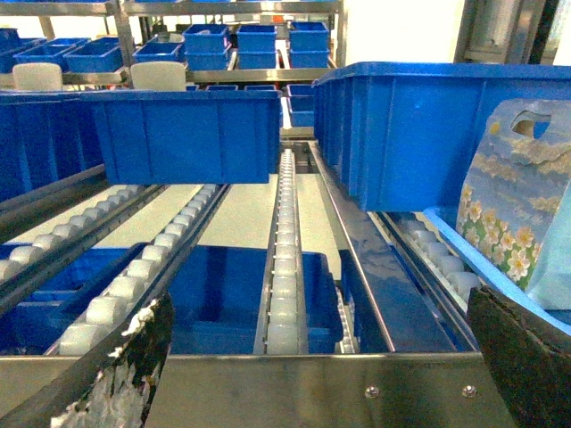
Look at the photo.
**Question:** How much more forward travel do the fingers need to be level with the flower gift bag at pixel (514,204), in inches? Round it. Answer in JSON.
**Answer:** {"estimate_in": 8}

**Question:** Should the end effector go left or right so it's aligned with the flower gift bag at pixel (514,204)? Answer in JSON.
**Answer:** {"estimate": "right"}

